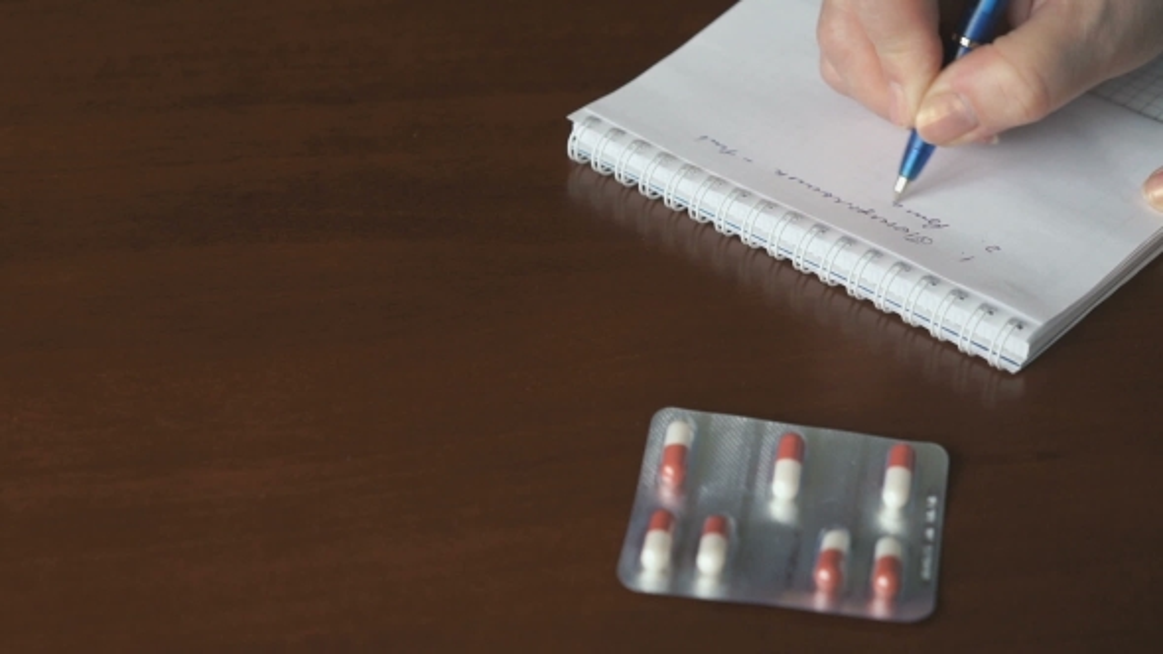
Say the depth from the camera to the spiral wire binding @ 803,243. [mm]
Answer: 656 mm
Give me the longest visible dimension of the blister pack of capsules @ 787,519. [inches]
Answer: 3.4 in
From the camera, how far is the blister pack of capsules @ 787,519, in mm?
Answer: 581 mm
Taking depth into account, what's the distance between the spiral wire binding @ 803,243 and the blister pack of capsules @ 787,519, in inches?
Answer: 4.4 in
